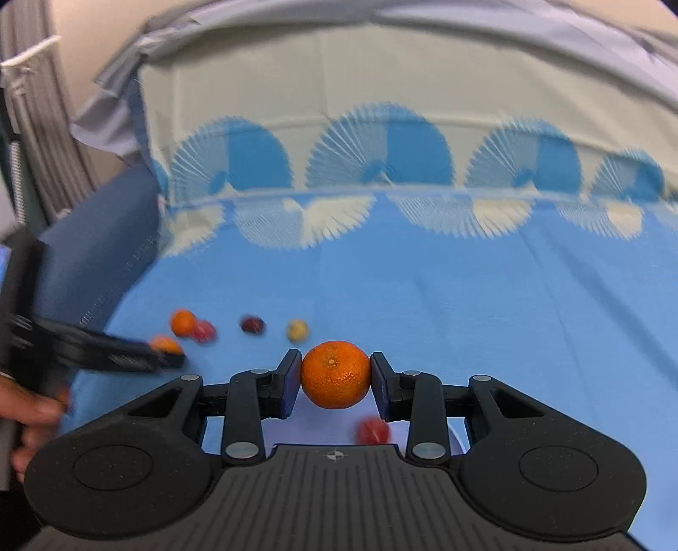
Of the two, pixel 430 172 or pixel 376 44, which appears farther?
pixel 430 172

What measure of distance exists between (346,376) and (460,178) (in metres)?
0.524

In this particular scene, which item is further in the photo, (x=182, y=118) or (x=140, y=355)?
(x=182, y=118)

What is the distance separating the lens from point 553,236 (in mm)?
424

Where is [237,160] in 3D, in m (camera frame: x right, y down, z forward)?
(-0.191, -0.239, 0.563)

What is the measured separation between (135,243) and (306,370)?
0.535 meters

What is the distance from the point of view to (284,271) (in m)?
0.466

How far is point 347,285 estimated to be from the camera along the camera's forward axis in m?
0.420

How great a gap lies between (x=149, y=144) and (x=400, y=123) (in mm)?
528

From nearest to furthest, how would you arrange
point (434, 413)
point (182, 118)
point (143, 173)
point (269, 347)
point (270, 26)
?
point (434, 413), point (269, 347), point (270, 26), point (182, 118), point (143, 173)

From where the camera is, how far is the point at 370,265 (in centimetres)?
44.5

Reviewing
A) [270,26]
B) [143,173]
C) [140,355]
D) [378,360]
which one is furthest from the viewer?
[143,173]

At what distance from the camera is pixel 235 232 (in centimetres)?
57.5

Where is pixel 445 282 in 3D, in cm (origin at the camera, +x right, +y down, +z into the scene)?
(14.2, -0.2, 39.5)

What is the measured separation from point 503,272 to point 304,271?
11.06 inches

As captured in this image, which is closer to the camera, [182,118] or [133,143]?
[182,118]

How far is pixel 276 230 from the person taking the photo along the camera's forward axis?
55.0cm

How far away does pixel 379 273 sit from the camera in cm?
43.0

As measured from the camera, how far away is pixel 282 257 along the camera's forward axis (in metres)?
0.495

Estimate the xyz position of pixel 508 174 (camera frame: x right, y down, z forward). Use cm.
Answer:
(32.9, -20.9, 51.7)

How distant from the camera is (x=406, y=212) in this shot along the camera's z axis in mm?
525

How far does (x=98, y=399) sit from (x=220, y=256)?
1.032ft

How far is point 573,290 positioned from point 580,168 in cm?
33.2
